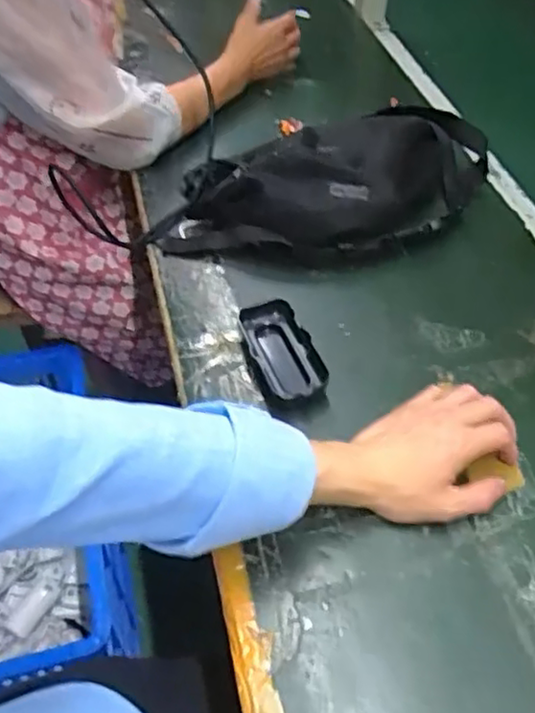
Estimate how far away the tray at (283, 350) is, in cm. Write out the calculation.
Endpoints: (257, 305), (306, 400)
Actual span ≈ 9.6 cm
Span in the image = √((306 − 257)² + (400 − 305)²) = 107 px
Focal length ≈ 660 px
Depth = focal length × actual span / span in the image = 660 × 9.6 / 107 = 59.2 cm
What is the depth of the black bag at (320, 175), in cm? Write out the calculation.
Endpoints: (154, 242), (486, 168)
Actual span ≈ 36.5 cm
Span in the image = √((486 − 154)² + (242 − 168)²) = 340 px
Depth = focal length × actual span / span in the image = 660 × 36.5 / 340 = 70.9 cm
